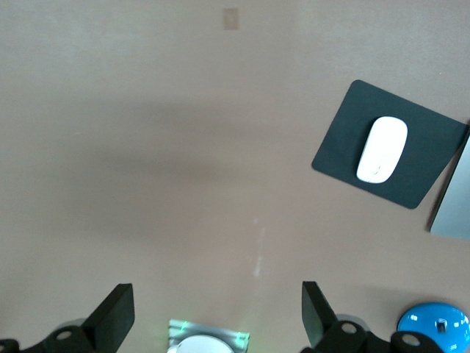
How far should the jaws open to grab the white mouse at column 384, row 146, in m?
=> About 0.058m, judging by the image.
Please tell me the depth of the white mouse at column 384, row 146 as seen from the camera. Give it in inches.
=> Roughly 17.9in from the viewpoint.
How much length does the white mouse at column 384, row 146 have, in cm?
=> close to 11.0cm
